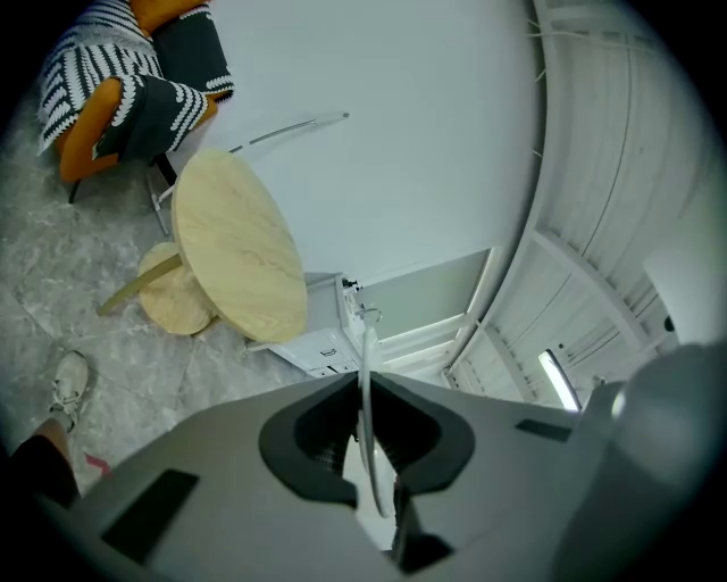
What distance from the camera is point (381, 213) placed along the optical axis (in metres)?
1.060

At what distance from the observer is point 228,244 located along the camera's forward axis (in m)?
0.289

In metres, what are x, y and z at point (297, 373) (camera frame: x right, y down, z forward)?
(-0.675, 0.856, 1.589)

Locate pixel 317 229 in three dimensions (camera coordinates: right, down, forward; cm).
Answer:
(-29.4, -39.3, 105.0)

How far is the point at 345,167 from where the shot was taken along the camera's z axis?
0.827 metres

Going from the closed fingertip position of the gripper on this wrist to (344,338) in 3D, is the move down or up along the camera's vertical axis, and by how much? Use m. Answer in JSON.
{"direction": "down", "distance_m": 0.279}

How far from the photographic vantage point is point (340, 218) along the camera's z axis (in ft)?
3.394

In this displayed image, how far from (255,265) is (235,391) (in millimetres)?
962

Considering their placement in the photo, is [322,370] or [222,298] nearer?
[222,298]

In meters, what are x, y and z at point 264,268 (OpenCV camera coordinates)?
(-0.259, -0.055, 0.410)

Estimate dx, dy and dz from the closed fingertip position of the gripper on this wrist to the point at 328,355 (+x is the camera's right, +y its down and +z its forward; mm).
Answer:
(-280, 467, 1188)

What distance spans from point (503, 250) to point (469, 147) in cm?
122.7

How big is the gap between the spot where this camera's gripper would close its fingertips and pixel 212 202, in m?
0.408

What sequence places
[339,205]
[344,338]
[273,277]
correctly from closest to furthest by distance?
1. [273,277]
2. [339,205]
3. [344,338]

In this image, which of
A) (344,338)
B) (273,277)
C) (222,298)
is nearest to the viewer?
(222,298)

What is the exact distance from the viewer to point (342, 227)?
1080 millimetres

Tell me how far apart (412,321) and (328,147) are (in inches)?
86.98

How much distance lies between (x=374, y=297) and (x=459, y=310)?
1.583 metres

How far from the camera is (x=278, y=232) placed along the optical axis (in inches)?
22.98

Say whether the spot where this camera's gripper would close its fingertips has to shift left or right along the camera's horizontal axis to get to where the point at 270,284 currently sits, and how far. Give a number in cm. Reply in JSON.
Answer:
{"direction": "left", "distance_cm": 25.3}

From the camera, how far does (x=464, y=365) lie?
11.391ft

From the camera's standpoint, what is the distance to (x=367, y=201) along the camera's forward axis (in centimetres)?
99.1

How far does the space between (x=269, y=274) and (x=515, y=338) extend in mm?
2935

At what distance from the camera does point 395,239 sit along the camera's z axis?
1.224m

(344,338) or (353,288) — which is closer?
(344,338)

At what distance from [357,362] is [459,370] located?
368.2 cm
